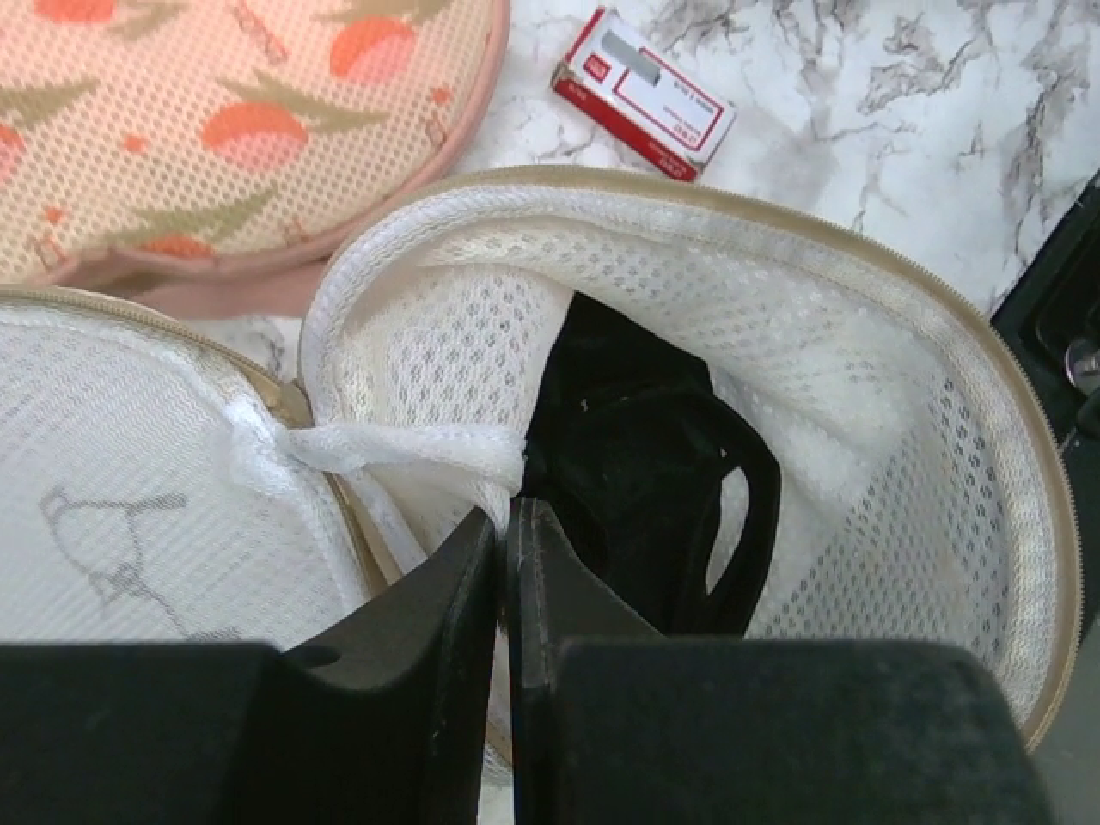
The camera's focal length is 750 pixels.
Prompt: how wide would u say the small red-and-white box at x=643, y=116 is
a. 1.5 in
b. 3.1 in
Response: a

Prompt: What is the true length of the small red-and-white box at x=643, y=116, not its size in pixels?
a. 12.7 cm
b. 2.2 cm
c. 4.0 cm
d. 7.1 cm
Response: d

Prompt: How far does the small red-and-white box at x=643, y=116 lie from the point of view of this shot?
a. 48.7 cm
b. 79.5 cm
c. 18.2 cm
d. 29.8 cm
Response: d

